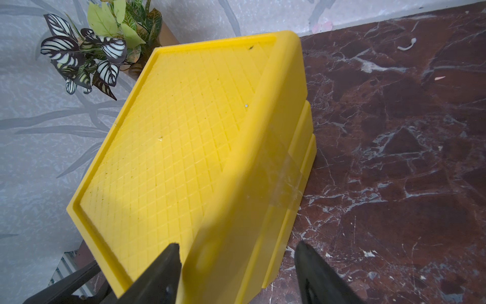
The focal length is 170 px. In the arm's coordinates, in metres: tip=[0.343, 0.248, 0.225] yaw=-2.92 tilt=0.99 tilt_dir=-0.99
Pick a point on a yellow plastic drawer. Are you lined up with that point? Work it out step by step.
Yellow plastic drawer: pixel (196, 176)
Where the gripper would land, going straight down: (302, 243)
Error right in the image ≈ -0.030 m
Error up in the image ≈ 0.043 m
Image right, in the arm's axes = (cos(yaw), sin(yaw)) = (cos(-2.92), sin(-2.92)) = (-0.976, -0.220)
Image up, in the arm's axes = (-sin(yaw), cos(yaw)) = (0.220, -0.976)
Move = error right * image right + error up * image up = -0.030 * (-0.976, -0.220) + 0.043 * (0.220, -0.976) = (0.039, -0.035) m
Goal = tip + move = (0.343, 0.248) + (0.039, -0.035) = (0.382, 0.213) m
Distance to move = sqrt(0.039^2 + (-0.035)^2) = 0.052 m
Lined up (within 0.02 m)? 0.052 >= 0.02, so no
